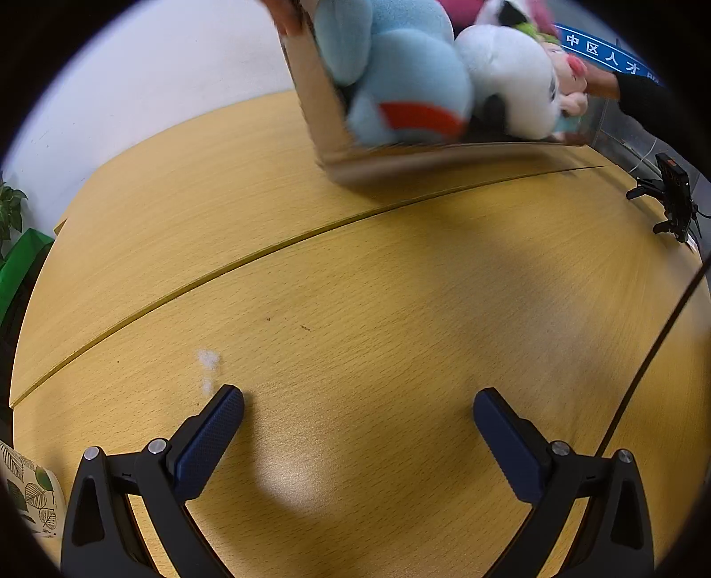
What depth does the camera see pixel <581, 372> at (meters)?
Looks like 0.119 m.
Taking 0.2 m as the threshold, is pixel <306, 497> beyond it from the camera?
No.
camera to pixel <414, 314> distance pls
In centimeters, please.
The depth is 14.3 cm.
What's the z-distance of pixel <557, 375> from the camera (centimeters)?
It's 11.9 cm away.
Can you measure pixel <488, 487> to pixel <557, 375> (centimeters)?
Just about 7.3 cm.
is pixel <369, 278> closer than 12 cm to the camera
No.
